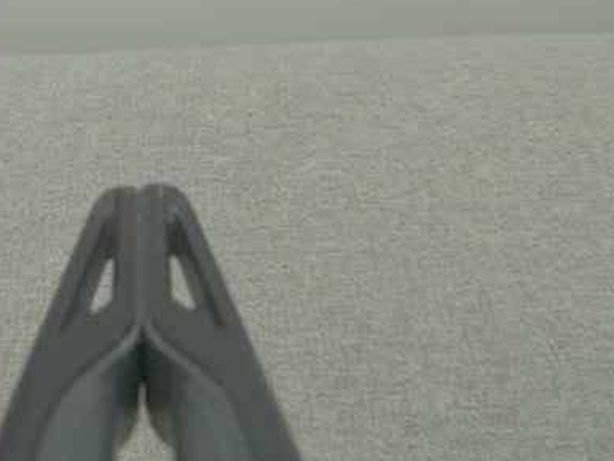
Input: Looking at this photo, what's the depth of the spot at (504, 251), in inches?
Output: 12.8 in.
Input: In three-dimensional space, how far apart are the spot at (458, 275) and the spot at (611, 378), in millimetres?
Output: 58 mm.
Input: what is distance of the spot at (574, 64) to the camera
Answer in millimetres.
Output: 456 mm.
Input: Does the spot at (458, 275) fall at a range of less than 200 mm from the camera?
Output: Nope.
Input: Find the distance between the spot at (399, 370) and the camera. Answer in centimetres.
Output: 27.8 cm.
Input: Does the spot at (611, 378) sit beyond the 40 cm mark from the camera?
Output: Nope.
